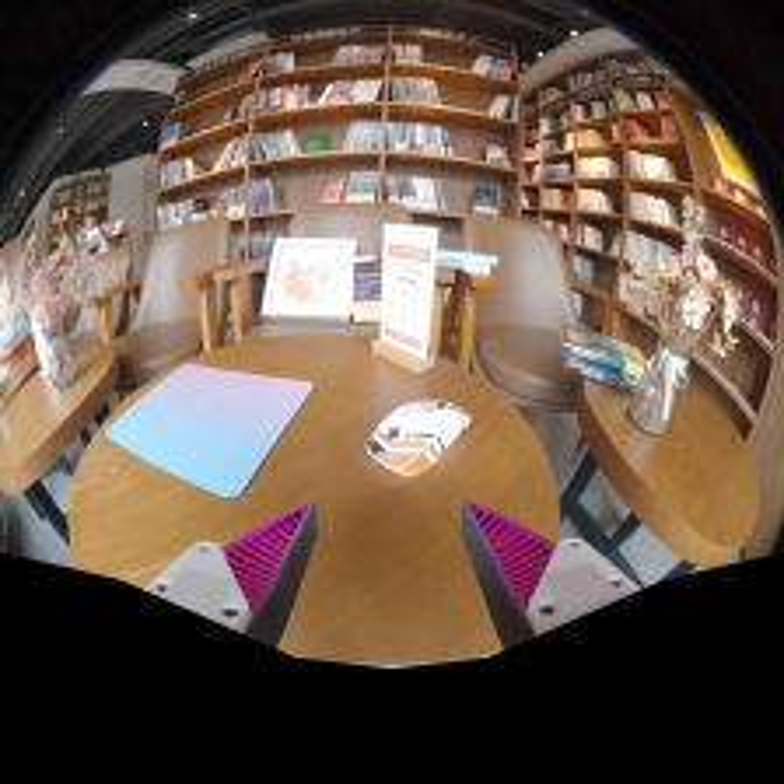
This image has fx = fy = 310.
Checking the small white mouse against the white sign at pixel (411, 250), the farther from the camera turns out to be the white sign.
